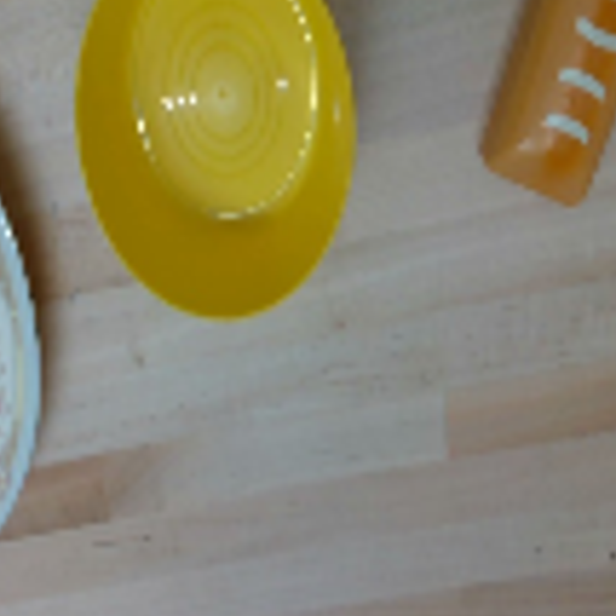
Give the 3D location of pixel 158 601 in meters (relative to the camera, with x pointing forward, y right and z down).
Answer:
(0.437, -0.092, 0.136)

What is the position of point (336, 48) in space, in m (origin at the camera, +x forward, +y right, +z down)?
(0.337, 0.013, -0.091)

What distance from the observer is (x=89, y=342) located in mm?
391

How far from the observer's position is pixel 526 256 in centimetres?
37.6

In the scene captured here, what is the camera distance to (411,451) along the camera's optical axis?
1.343 feet

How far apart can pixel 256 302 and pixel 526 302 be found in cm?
14.7

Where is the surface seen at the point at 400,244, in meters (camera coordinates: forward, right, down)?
(0.374, 0.048, -0.025)

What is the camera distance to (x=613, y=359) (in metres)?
0.39

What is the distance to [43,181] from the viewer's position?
36.9cm

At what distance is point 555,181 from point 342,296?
113mm

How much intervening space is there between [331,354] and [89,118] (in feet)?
0.51

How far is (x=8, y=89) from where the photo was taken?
1.170ft

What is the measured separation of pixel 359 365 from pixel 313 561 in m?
0.10

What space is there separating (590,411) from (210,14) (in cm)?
26.0

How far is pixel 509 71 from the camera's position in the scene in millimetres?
349

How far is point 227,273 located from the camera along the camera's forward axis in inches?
13.98

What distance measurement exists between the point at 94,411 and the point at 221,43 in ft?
0.56

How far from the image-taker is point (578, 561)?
0.43 m
